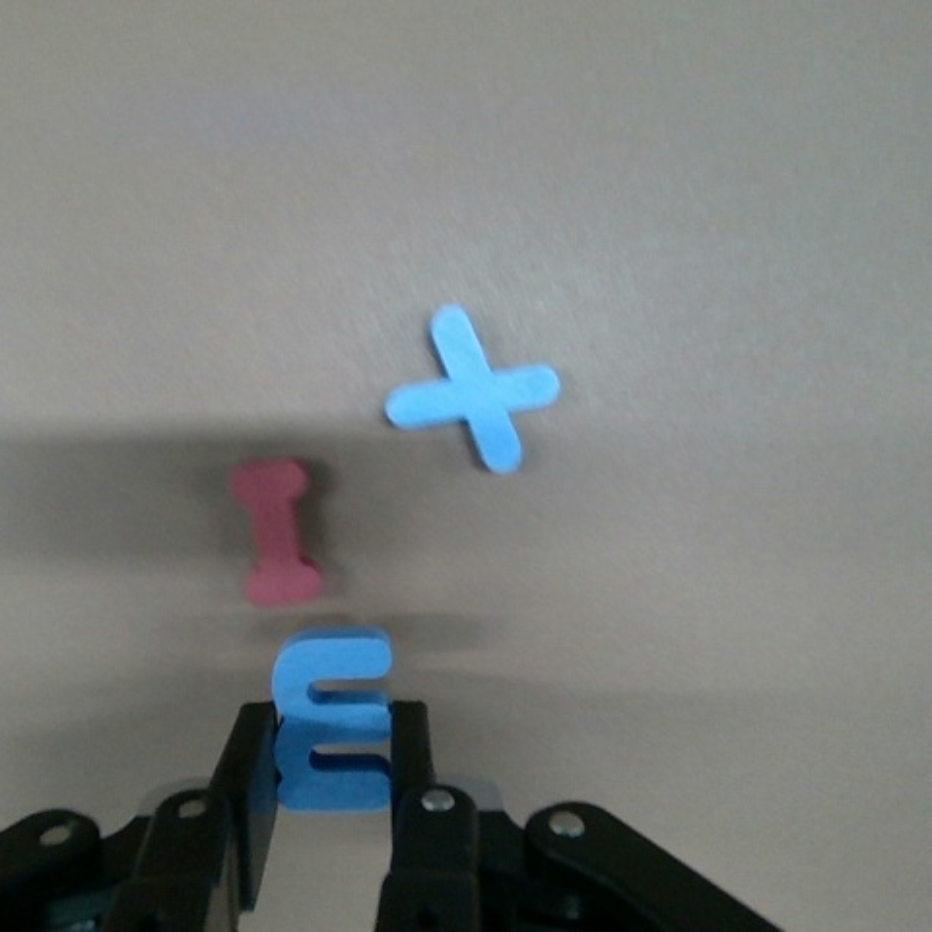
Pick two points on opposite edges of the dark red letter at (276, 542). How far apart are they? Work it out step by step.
Physical span ~ 3.2 cm
Edges: (267, 461), (284, 603)
Span in pixels = sqrt((284 - 267)**2 + (603 - 461)**2) = 143 px
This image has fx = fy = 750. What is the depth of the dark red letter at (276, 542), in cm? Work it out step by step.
Distance = focal length * physical span / span in pixels = 750 * 3.2 / 143 = 16.8 cm
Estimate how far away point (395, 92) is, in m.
0.163
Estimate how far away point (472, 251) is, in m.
0.166
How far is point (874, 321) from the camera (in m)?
0.169
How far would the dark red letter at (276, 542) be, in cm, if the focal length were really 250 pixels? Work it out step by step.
Distance = focal length * physical span / span in pixels = 250 * 3.2 / 143 = 5.6 cm
